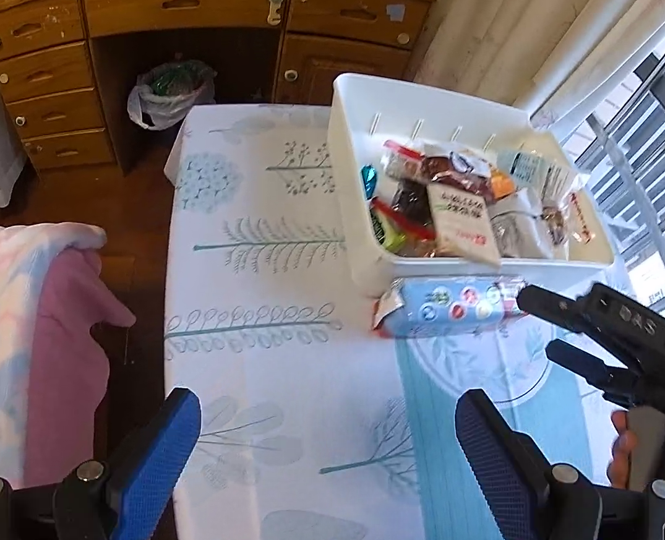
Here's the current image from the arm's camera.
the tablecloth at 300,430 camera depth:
287 mm.
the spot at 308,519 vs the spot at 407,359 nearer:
The spot at 308,519.
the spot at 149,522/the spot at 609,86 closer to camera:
The spot at 149,522.
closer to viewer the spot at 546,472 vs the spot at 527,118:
The spot at 546,472.
